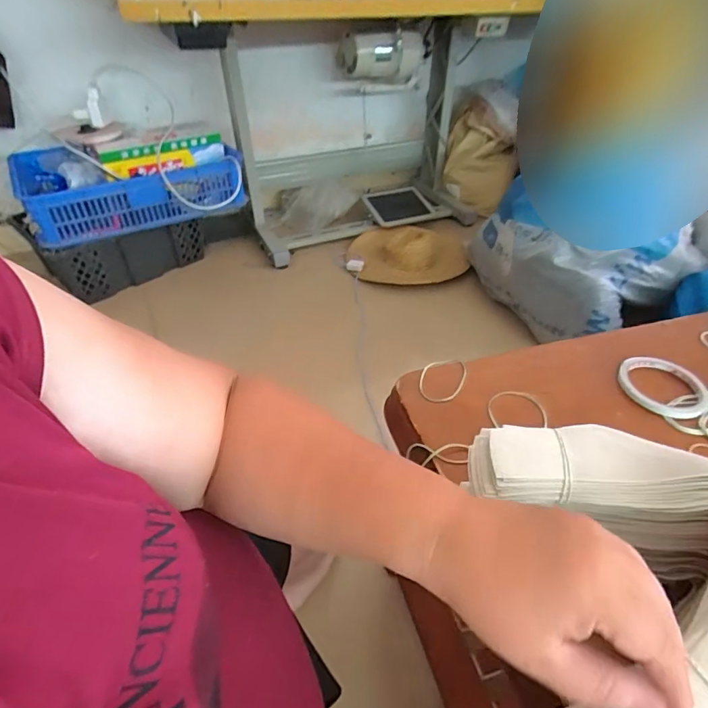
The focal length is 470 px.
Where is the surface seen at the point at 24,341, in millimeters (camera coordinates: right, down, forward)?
(-150, -6, 216)

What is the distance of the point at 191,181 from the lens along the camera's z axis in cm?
133.0

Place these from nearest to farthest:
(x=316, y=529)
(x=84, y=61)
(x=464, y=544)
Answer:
(x=464, y=544)
(x=316, y=529)
(x=84, y=61)

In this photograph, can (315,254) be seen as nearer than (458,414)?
No

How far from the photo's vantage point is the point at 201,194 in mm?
1376

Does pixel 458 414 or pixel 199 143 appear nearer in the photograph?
pixel 458 414

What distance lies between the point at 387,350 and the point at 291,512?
1183 mm

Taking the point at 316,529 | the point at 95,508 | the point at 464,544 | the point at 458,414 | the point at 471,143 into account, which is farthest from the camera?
the point at 471,143

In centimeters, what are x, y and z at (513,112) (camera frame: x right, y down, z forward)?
(56.8, -85.7, 161.2)

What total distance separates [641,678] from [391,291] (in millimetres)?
1292

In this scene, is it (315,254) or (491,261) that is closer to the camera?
(491,261)

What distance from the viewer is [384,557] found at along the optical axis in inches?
10.38

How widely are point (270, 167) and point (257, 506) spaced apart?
5.092 ft

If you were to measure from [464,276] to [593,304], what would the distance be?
44.8 cm

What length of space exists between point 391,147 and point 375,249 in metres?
0.532

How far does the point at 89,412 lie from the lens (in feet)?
0.772

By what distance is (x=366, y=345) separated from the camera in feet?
4.904

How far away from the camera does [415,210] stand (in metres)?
1.700

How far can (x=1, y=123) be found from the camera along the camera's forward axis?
4.233ft

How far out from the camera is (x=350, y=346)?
151.8cm

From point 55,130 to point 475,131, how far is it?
135.5 centimetres

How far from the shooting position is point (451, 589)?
23.8 cm

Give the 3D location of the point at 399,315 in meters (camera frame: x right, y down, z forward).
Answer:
(0.146, -0.123, 1.446)
